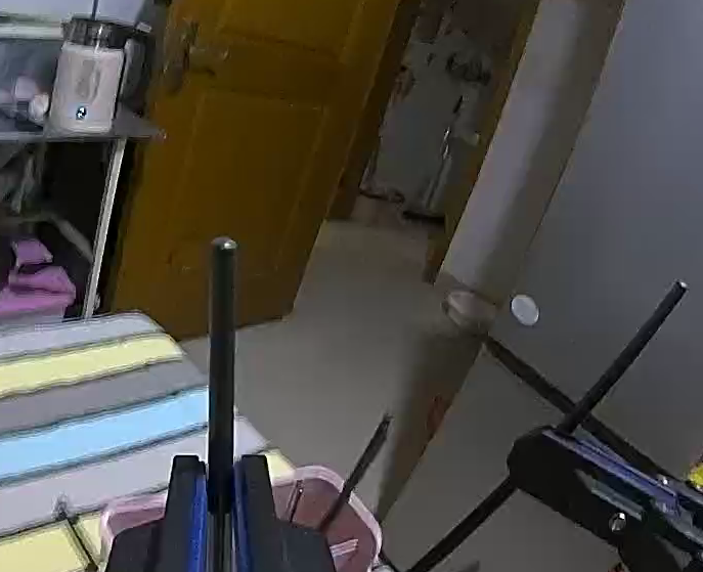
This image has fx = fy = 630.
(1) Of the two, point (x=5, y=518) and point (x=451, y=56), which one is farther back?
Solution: It's point (x=451, y=56).
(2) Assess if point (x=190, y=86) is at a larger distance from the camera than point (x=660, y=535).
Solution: Yes.
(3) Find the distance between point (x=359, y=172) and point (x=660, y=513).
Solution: About 3.47 metres apart.
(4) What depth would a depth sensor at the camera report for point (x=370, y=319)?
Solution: 2.63 metres, roughly.
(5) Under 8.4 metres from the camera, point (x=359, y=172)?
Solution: Yes.
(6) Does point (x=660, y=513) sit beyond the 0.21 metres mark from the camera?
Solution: No.
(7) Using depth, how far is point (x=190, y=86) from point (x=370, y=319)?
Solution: ~1.40 metres
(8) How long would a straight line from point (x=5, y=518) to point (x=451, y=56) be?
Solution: 3.99 metres or so.
